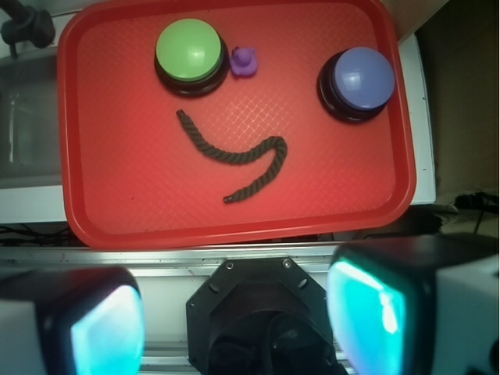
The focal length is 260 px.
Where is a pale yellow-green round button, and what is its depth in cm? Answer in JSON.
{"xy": [189, 51], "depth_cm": 26.6}
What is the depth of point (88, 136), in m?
0.294
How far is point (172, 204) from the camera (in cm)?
29.5
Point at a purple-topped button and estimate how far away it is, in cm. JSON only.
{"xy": [361, 77], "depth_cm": 27.2}
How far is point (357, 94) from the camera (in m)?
0.273
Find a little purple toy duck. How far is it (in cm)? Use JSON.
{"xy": [244, 61], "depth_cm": 28.0}
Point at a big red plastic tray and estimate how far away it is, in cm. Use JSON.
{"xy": [108, 195], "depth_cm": 29.3}
